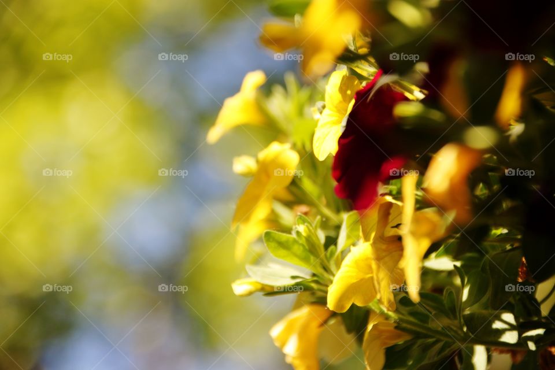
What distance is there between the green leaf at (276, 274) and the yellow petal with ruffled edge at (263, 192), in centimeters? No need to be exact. ~2 centimetres
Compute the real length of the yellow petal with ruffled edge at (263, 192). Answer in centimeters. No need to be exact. ~3 centimetres
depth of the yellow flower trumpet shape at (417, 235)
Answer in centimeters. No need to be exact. ~17 centimetres
